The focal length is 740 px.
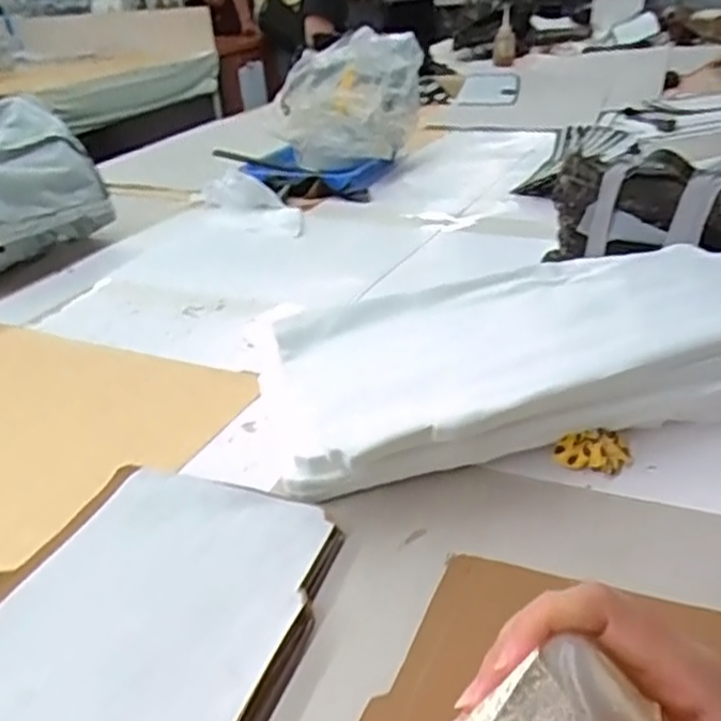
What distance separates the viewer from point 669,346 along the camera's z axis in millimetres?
542

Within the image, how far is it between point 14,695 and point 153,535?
118 mm

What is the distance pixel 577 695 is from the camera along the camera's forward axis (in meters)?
0.239

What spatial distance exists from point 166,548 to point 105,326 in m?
0.403

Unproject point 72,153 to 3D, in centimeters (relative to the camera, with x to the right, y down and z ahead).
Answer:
(-37.9, -27.2, 97.5)

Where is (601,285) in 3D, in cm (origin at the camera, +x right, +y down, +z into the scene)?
(20.5, -6.4, 63.2)

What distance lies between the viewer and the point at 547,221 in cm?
97.3

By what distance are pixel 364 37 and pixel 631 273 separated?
2.354 ft

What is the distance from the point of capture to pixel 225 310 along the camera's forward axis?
80.3 centimetres

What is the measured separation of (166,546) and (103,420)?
0.209 meters

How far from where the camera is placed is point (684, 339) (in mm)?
549

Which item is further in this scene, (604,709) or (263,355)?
(263,355)

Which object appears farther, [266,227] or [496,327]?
[266,227]

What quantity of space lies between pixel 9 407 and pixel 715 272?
2.075 ft

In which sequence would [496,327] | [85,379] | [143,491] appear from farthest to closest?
[85,379] > [496,327] > [143,491]

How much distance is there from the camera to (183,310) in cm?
80.6

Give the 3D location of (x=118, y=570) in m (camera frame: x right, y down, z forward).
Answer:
(-0.146, 0.127, 0.447)

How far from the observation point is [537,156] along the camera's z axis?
1276mm

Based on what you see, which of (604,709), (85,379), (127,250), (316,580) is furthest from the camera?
(127,250)

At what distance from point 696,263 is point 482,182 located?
0.687 m

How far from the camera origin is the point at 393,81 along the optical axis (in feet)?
4.098

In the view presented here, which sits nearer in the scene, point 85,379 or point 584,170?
point 85,379

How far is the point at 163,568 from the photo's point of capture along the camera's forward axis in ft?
1.467
